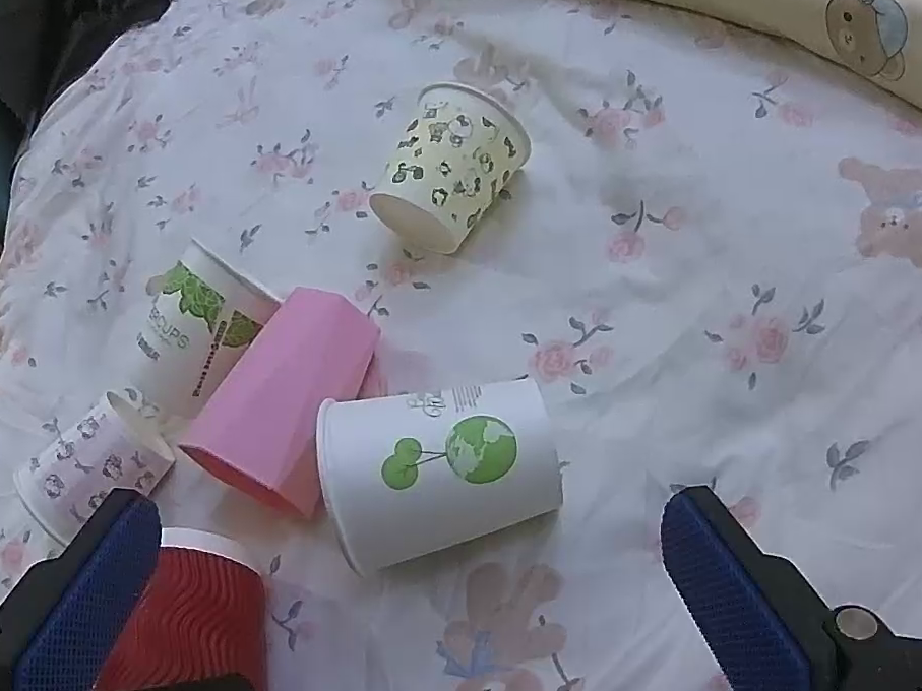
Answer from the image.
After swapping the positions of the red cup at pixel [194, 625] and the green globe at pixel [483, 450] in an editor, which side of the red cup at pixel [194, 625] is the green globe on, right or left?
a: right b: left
b: left
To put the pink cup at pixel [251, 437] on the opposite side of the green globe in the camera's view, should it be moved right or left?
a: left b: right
b: right
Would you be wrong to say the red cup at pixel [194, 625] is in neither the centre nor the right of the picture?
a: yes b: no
b: no
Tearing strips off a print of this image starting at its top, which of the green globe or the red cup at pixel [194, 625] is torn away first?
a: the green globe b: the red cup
a: the green globe
